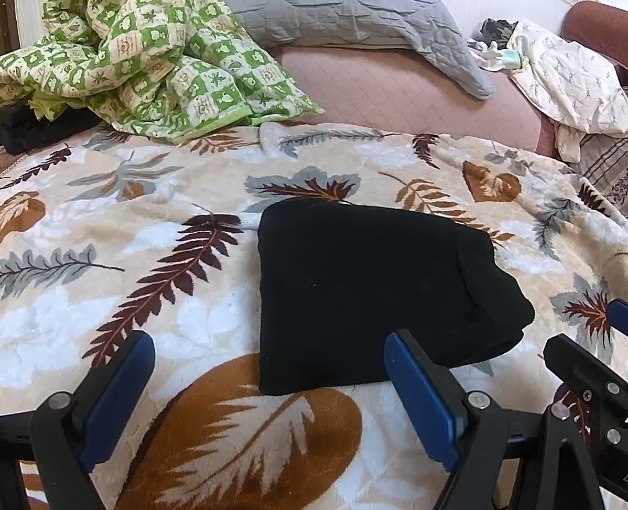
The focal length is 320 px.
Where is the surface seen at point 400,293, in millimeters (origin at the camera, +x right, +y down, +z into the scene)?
(64, 28, 230)

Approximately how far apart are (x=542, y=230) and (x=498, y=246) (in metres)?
0.125

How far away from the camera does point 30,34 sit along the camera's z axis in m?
0.553

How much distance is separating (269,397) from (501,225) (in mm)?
377

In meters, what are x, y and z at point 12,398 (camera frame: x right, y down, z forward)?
(-0.214, 0.111, 0.140)

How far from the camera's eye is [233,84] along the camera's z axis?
46.0cm

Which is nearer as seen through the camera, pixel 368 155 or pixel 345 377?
pixel 345 377

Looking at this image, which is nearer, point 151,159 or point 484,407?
point 484,407

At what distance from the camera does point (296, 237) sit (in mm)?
245

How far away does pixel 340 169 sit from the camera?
441 mm

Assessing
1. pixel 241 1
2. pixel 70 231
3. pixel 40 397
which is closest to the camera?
pixel 40 397

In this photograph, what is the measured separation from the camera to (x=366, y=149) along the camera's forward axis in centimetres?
48.4

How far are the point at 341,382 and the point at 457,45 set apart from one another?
24.56 inches

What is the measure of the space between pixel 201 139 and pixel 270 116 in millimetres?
126

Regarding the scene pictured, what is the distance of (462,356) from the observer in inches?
8.18

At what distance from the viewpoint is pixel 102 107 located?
0.461m

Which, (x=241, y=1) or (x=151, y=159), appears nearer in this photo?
(x=151, y=159)

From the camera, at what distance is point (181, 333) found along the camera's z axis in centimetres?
22.2

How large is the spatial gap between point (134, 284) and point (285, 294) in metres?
0.138

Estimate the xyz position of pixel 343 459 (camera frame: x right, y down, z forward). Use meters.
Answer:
(0.022, 0.125, 0.169)

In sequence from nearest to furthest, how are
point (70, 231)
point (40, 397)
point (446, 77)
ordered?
point (40, 397) → point (70, 231) → point (446, 77)

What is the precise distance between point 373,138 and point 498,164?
0.248 metres

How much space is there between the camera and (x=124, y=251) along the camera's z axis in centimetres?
27.3
